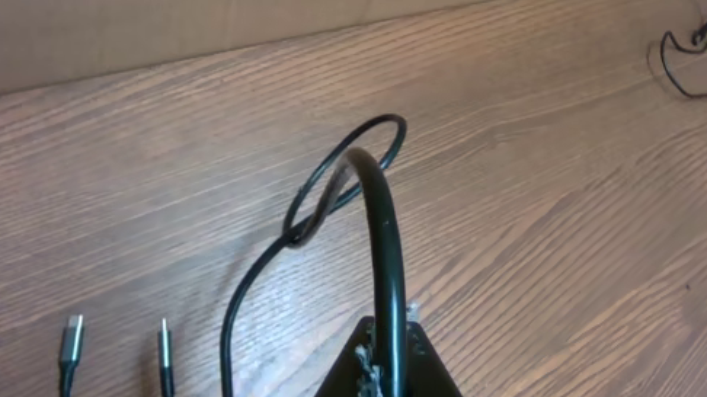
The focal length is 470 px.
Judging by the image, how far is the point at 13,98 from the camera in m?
0.37

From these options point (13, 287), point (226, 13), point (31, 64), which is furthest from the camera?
point (226, 13)

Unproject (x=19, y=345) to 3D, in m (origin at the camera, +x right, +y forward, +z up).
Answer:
(-0.208, 0.319, -0.092)

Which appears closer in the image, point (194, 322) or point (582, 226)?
point (194, 322)

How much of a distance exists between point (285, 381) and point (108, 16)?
11.39 inches

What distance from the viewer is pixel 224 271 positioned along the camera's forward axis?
1.213ft

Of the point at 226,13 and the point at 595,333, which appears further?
the point at 595,333

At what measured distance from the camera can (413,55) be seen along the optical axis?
0.50 meters

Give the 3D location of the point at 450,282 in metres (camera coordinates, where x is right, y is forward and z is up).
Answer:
(0.087, 0.422, -0.075)

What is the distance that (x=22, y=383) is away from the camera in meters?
0.31

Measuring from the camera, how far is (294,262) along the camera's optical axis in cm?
38.8

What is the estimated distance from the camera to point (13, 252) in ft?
1.10

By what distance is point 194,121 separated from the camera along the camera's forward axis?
0.40 meters

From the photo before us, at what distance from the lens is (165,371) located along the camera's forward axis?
0.33 m

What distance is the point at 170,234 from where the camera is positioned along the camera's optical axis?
1.204ft

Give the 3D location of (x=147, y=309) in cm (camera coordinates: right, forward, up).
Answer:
(-14.2, 34.6, -7.6)

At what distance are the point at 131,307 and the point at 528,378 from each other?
1.072ft

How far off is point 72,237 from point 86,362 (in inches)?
3.35

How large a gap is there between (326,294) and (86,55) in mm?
257

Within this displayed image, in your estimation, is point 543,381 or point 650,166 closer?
point 543,381

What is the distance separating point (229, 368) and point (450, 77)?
1.163ft

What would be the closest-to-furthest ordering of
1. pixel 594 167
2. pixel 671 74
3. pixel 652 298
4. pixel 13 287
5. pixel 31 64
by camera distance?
1. pixel 13 287
2. pixel 31 64
3. pixel 652 298
4. pixel 594 167
5. pixel 671 74

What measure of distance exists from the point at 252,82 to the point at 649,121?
509mm
